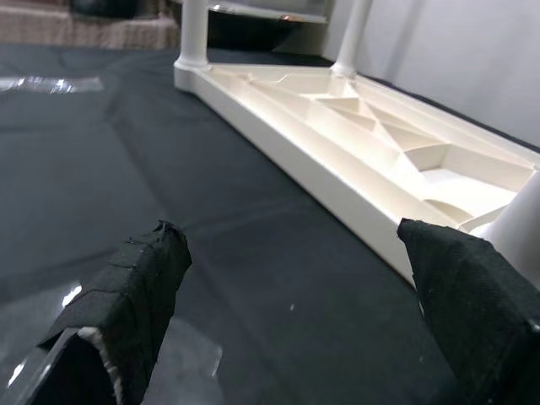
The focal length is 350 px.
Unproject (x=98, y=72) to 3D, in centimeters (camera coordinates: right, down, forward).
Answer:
(-25.6, -18.9, 49.8)

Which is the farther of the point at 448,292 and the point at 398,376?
the point at 398,376

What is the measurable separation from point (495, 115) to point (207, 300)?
2.286ft

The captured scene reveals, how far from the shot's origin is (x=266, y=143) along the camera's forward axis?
0.364 m

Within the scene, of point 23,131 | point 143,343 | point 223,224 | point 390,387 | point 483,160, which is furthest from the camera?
point 483,160

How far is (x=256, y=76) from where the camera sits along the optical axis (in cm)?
53.0

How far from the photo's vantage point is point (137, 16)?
3.105 feet

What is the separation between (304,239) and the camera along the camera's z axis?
0.262 m

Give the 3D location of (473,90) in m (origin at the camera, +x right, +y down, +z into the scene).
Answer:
(0.399, -0.221, 0.682)

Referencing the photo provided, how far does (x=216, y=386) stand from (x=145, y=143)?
25.4cm

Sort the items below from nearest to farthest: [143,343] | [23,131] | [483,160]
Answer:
1. [143,343]
2. [23,131]
3. [483,160]

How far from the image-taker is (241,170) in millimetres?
333

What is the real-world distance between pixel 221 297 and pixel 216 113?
11.86 inches

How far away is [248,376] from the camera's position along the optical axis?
6.53 inches

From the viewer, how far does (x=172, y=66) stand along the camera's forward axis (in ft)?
1.964

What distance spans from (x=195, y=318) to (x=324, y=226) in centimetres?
13.2

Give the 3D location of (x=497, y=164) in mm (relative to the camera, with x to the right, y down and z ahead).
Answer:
(258, -43, 394)

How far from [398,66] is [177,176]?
67.5cm

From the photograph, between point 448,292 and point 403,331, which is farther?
point 403,331

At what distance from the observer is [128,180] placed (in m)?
0.285

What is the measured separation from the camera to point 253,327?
0.189 m

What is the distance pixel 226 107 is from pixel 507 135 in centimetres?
54.3
